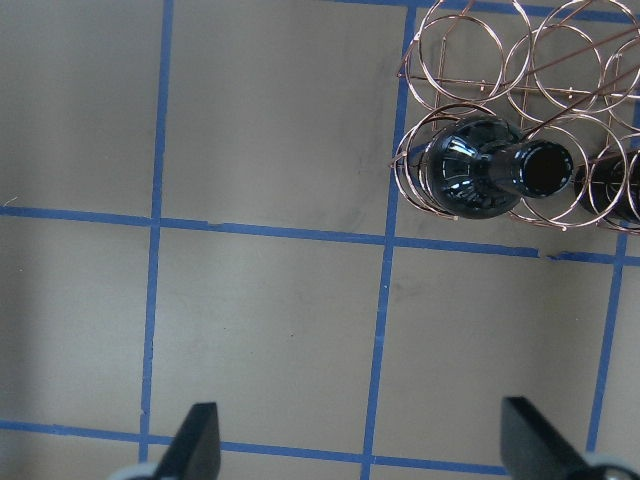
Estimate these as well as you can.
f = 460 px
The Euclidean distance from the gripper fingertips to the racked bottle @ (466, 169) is 0.188 m.
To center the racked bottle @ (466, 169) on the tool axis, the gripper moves 0.080 m right and 0.091 m up.
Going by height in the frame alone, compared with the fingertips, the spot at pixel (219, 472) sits lower.
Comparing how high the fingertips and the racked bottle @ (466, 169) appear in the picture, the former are lower.
